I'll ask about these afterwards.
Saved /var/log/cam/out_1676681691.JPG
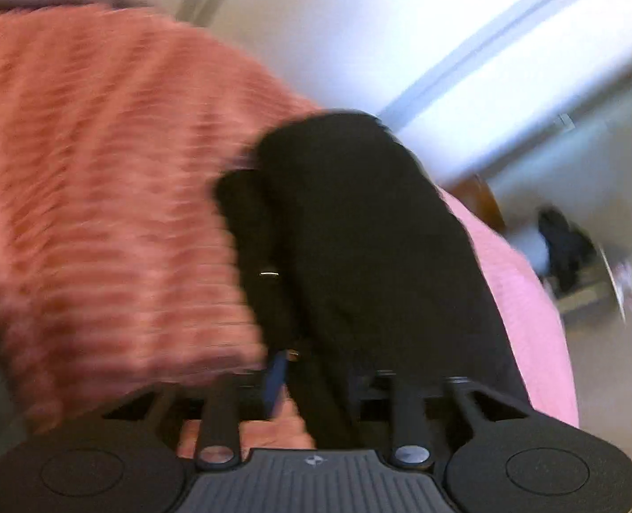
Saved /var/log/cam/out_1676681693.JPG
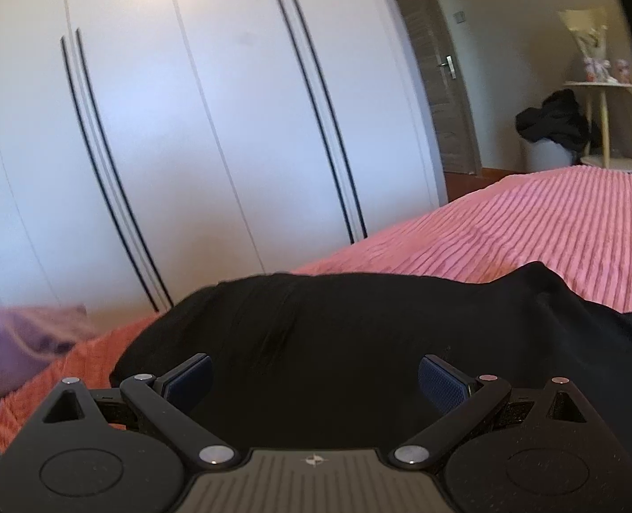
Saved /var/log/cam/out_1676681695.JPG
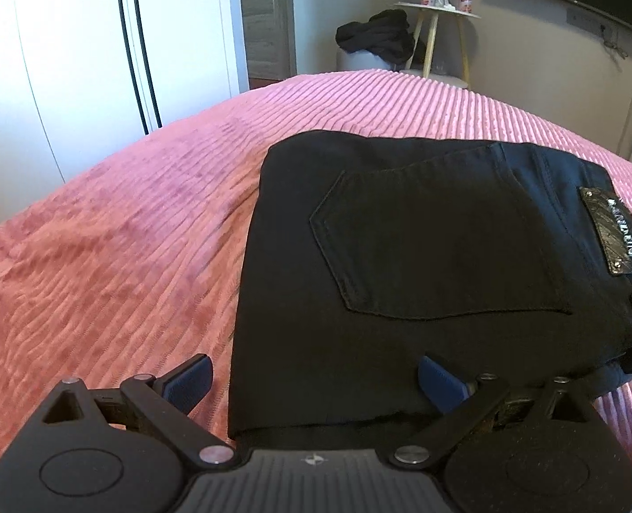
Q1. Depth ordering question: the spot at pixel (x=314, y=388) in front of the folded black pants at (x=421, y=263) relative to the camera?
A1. yep

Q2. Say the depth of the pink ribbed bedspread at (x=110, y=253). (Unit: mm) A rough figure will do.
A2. 232 millimetres

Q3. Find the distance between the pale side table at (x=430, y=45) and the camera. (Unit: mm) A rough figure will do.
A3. 1414 millimetres

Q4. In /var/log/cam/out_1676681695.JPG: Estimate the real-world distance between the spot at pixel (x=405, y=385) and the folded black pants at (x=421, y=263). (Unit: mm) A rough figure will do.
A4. 70 millimetres

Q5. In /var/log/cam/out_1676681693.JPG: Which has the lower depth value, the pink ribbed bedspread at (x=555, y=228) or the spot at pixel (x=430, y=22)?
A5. the pink ribbed bedspread at (x=555, y=228)

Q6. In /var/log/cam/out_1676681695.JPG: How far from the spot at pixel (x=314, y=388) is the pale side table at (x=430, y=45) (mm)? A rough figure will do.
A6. 1846 millimetres

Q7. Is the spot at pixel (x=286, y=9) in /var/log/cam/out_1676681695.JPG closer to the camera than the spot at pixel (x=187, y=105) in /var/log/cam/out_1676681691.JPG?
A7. nope

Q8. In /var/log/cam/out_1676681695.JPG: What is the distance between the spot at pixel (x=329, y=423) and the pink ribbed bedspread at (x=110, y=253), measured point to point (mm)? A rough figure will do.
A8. 218 millimetres

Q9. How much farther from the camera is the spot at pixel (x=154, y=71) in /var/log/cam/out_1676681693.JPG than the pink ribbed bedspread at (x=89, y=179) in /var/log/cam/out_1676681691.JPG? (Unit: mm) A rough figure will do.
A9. 834 millimetres

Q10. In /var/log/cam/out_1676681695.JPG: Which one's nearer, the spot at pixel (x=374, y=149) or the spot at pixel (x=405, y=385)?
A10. the spot at pixel (x=405, y=385)

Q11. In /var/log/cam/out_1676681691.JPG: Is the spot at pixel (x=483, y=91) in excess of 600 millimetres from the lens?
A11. yep

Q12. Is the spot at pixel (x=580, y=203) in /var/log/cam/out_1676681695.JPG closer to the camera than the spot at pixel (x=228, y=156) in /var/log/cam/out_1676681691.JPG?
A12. yep

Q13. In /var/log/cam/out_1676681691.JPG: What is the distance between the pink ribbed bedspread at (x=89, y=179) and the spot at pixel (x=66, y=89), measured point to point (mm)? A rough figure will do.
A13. 84 millimetres

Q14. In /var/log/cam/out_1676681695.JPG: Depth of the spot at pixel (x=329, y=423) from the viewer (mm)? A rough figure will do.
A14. 115 millimetres

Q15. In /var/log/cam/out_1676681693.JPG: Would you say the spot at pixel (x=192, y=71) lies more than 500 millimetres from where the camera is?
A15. yep

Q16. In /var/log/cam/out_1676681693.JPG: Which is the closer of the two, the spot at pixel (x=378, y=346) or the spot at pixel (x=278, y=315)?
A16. the spot at pixel (x=378, y=346)

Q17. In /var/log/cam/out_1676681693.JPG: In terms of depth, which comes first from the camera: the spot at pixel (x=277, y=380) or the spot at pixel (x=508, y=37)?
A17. the spot at pixel (x=277, y=380)

